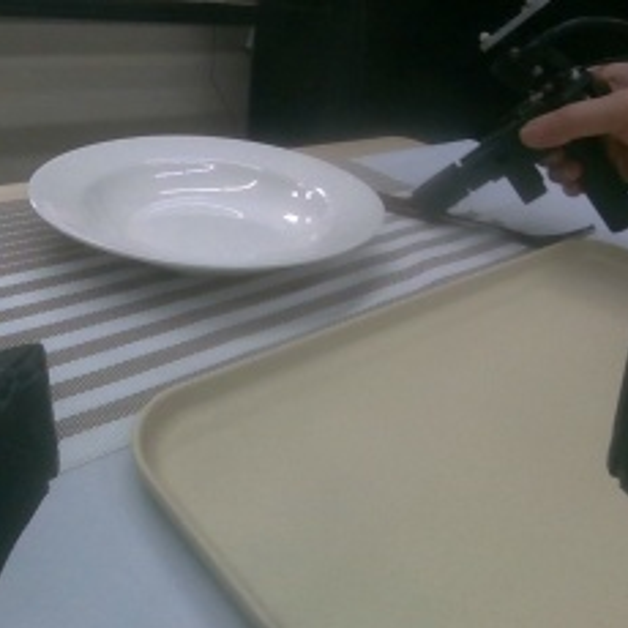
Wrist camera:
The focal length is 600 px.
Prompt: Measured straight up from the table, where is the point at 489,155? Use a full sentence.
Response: The point at 489,155 is 6.0 cm above the table.

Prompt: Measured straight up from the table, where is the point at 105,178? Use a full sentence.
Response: Relative to the table, the height of the point at 105,178 is 2.5 cm.

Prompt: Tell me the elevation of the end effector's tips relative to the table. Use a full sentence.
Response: The tool tip's height over the table is 9.6 cm.

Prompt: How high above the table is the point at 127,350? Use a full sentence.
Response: Measured up from the table, the point at 127,350 is at 0.0 cm.

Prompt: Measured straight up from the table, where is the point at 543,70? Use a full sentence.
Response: Measured up from the table, the point at 543,70 is at 11.7 cm.

